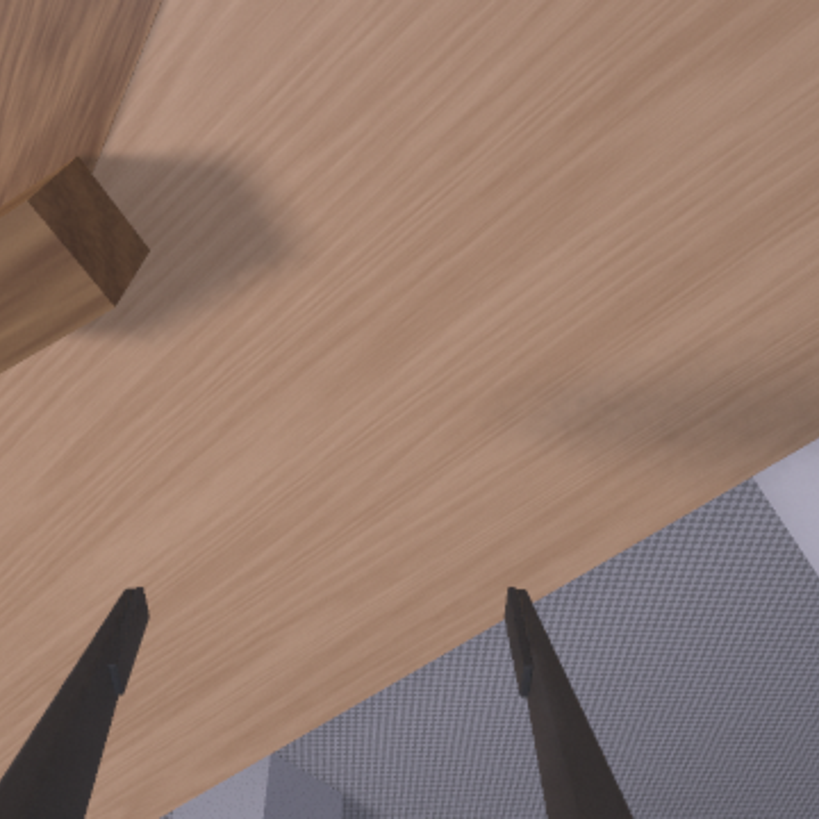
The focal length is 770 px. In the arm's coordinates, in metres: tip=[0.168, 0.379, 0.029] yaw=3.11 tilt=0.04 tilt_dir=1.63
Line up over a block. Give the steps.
Block: pixel (14, 280)
Where the gripper would land: (338, 396)
Error right in the image ~ -0.070 m
Error up in the image ~ 0.054 m
Image right, in the arm's axes = (cos(yaw), sin(yaw)) = (cos(3.11), sin(3.11)) = (-1.000, 0.032)
Image up, in the arm's axes = (-sin(yaw), cos(yaw)) = (-0.032, -1.000)
Move = error right * image right + error up * image up = -0.070 * (-1.000, 0.032) + 0.054 * (-0.032, -1.000) = (0.068, -0.056) m
Target = tip + move = (0.168, 0.379) + (0.068, -0.056) = (0.236, 0.323) m
Distance to move = sqrt(0.068**2 + (-0.056)**2) = 0.088 m
Lined up before moving (within 0.02 m)? 0.088 >= 0.02, so no
